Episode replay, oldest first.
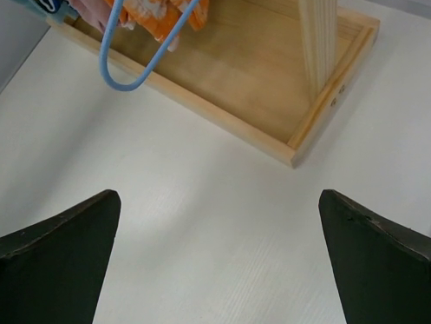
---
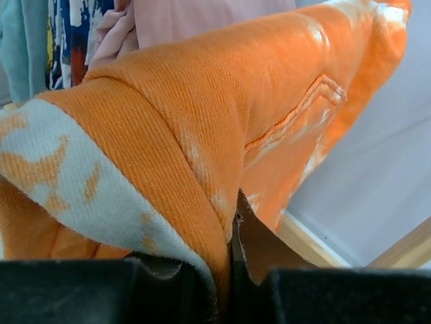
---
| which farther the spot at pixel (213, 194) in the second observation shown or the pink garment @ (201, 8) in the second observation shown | the pink garment @ (201, 8) in the second observation shown |
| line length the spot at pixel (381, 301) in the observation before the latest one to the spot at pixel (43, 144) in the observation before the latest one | 67 cm |
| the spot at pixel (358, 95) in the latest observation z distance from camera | 24 cm |
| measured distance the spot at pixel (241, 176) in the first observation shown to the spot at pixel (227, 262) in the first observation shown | 13 cm |
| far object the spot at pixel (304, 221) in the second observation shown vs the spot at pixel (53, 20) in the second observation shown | the spot at pixel (304, 221) in the second observation shown |
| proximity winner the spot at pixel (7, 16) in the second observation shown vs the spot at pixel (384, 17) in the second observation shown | the spot at pixel (384, 17) in the second observation shown |
